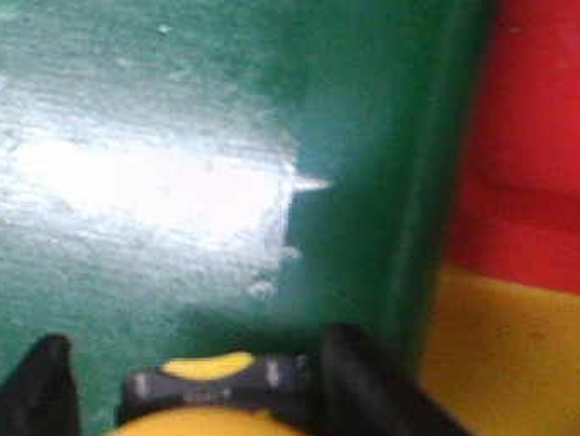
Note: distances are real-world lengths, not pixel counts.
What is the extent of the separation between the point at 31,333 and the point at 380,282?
0.071 meters

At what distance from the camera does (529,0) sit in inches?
8.78

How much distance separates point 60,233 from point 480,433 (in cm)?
12.4

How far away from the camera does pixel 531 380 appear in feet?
0.739

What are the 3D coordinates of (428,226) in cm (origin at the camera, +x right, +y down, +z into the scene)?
(2.6, 0.1, 16.3)

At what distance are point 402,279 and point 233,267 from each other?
0.032m

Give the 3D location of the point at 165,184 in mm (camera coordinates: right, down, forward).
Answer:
(-25, -7, 165)

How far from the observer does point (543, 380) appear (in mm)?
225

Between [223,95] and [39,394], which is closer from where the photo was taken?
[39,394]

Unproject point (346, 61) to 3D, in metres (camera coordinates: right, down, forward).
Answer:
(0.011, -0.030, 0.161)

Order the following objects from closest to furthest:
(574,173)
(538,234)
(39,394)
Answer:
1. (39,394)
2. (538,234)
3. (574,173)

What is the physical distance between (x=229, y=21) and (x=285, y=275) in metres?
0.051

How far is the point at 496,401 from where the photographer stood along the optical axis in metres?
0.226

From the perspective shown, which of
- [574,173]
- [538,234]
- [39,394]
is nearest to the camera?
[39,394]

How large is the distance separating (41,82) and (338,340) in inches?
3.58

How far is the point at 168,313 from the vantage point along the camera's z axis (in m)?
0.166

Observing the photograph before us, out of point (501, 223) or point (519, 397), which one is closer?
point (501, 223)

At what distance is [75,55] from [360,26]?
0.057 metres

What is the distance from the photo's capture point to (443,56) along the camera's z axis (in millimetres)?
160

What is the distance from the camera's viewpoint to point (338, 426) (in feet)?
0.353

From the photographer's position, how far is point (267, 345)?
0.164 meters

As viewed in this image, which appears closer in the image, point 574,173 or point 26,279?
point 26,279

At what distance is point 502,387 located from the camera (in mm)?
226
